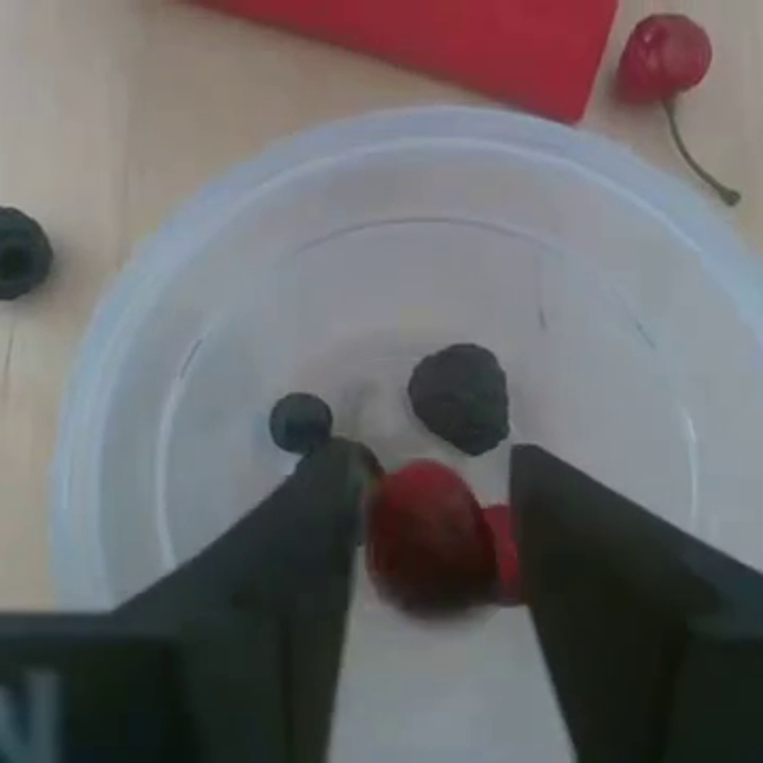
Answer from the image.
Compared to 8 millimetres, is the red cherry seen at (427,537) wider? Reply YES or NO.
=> YES
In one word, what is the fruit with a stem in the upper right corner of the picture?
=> Cherry
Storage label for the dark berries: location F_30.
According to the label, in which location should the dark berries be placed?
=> The dark berries should be placed in location F_30.
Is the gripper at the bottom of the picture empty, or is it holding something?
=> The gripper is holding a red, rounded object.
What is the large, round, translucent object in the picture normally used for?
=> It is normally used for holding food or other small items.
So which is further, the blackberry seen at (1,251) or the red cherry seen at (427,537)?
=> blackberry
